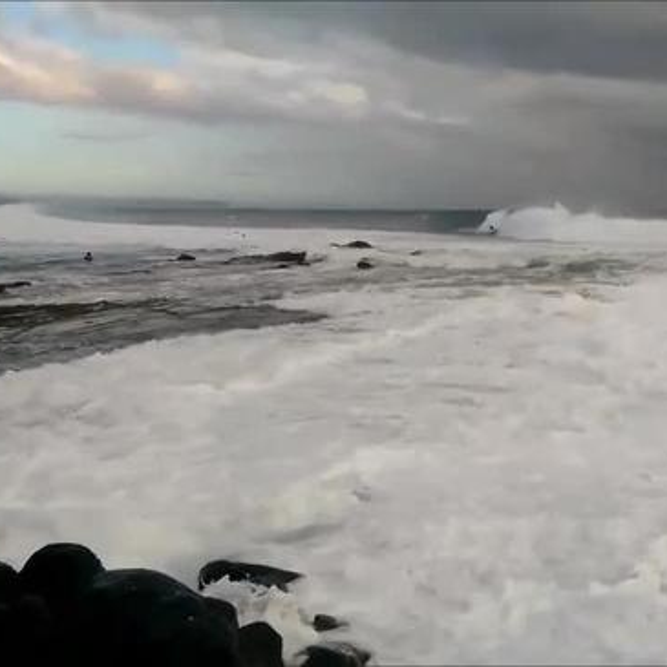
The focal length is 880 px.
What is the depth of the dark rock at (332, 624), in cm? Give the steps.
Endpoints: (311, 621), (347, 624)
Physical size ≈ 19.8 cm
Size in the image = √((347 - 311)² + (624 - 621)²) = 36 px
Distance from the camera = focal length · physical size / size in the image = 880 · 19.8 / 36 = 484.0 cm
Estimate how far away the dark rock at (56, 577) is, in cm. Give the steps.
Endpoints: (88, 547), (43, 604)
Physical size ≈ 28.3 cm
Size in the image = √((88 - 43)² + (604 - 547)²) = 73 px
Distance from the camera = focal length · physical size / size in the image = 880 · 28.3 / 73 = 341.2 cm
